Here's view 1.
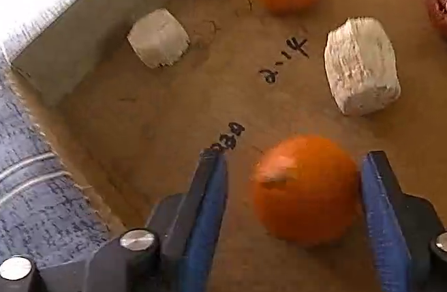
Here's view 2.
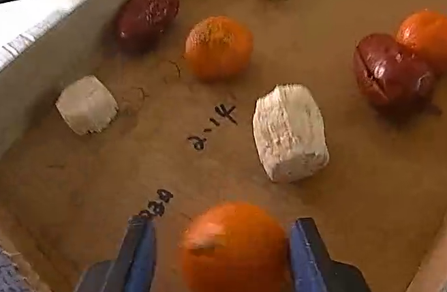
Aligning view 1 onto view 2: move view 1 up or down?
Down
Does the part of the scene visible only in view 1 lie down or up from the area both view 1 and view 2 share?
Down
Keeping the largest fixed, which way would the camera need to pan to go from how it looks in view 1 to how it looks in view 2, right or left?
Right
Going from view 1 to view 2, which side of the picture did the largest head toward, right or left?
Left
